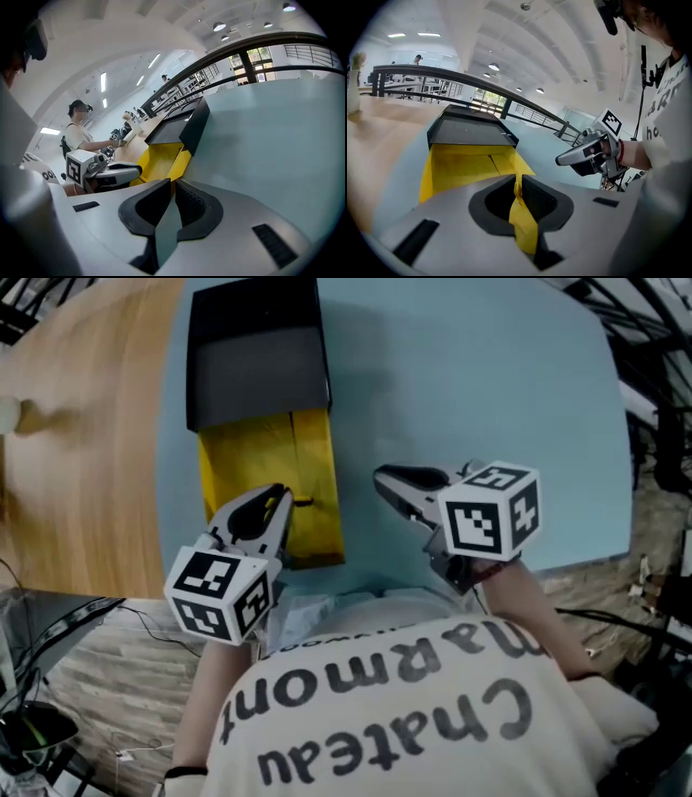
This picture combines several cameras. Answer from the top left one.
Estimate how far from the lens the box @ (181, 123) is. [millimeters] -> 271 millimetres
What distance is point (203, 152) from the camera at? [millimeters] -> 208 millimetres
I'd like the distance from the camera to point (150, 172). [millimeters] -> 268 millimetres
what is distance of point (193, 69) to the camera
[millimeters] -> 522 millimetres
